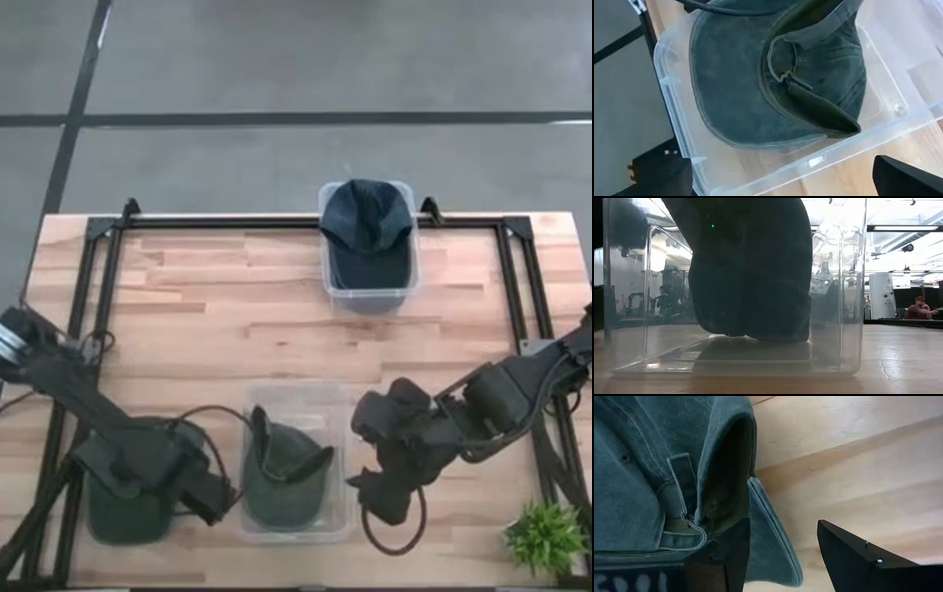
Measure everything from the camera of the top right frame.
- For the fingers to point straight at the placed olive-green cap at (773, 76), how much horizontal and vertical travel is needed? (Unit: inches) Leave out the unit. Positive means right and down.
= (+0.0, -0.3)
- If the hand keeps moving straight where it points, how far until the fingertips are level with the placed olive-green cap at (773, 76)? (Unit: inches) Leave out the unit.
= 6.6
